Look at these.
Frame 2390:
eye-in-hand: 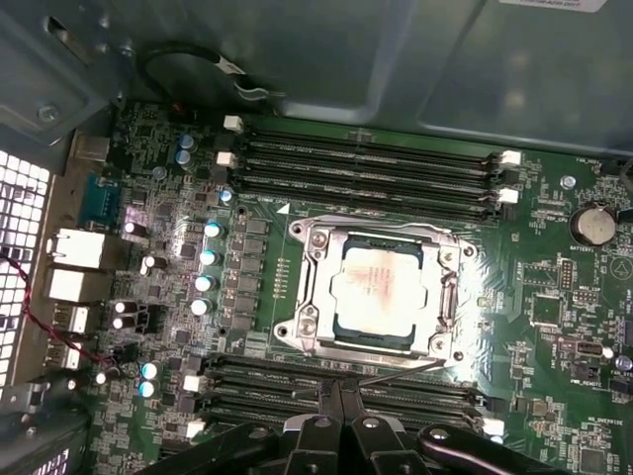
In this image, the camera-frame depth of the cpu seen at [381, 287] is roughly 8.1 inches.
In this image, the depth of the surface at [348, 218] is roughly 8.5 inches.
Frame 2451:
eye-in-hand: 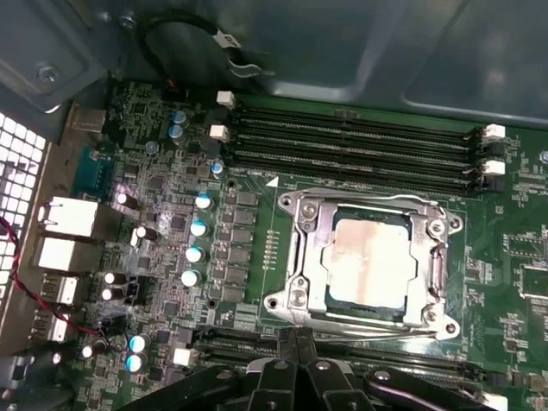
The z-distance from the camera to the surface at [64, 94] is 6.0 inches.
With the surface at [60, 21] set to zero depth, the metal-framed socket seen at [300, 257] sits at 2.3 inches.
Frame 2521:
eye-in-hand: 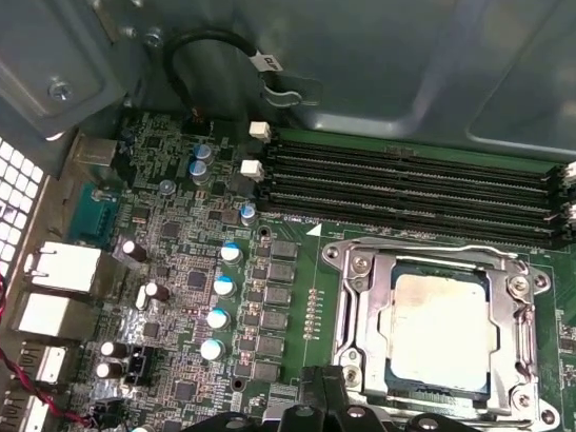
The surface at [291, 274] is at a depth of 7.2 inches.
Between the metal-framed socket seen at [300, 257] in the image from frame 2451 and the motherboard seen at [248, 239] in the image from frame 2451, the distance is 1.2 inches.
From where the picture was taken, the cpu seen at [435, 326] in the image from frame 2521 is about 6.8 inches away.
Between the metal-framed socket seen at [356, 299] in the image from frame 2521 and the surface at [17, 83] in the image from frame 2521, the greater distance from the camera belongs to the metal-framed socket seen at [356, 299] in the image from frame 2521.
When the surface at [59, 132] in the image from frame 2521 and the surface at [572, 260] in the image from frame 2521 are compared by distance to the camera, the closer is the surface at [59, 132] in the image from frame 2521.
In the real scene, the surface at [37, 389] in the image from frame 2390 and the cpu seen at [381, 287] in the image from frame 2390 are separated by 6.9 inches, point to point.
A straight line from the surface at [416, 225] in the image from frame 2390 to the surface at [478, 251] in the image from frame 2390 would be 1.5 inches long.
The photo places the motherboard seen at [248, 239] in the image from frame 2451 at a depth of 7.2 inches.
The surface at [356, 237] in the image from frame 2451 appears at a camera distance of 7.1 inches.
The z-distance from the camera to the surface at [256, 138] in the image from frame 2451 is 7.9 inches.
